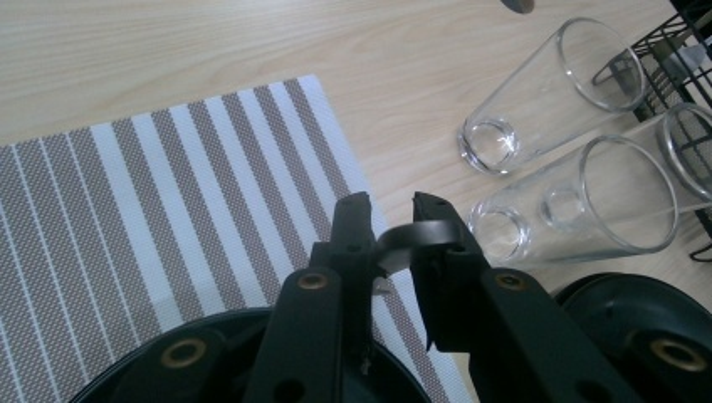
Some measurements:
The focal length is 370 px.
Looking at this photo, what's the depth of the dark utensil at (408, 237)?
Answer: approx. 82 millimetres
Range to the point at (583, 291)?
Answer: approx. 244 millimetres
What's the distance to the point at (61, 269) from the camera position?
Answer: approx. 194 millimetres
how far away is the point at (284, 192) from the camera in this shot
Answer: approx. 243 millimetres
